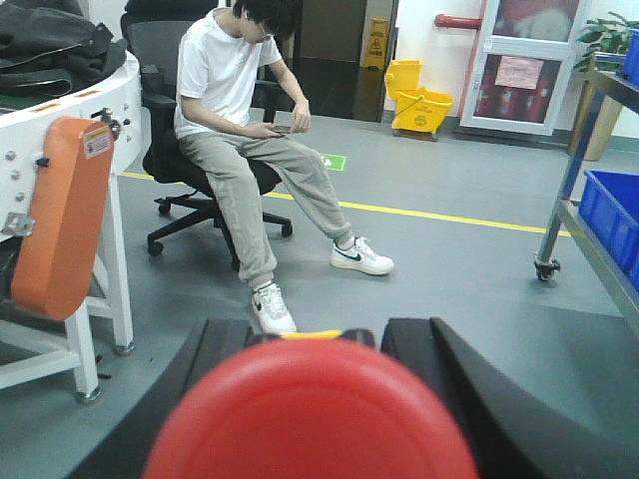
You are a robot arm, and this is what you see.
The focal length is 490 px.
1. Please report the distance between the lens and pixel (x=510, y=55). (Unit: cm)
369.5 cm.
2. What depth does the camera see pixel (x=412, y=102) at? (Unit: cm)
382.4 cm.
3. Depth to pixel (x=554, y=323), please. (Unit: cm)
194.2 cm.
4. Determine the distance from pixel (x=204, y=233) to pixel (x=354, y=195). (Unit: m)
0.949 m.
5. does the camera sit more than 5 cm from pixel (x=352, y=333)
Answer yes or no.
Yes.
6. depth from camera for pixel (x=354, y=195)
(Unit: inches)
113.7 in.
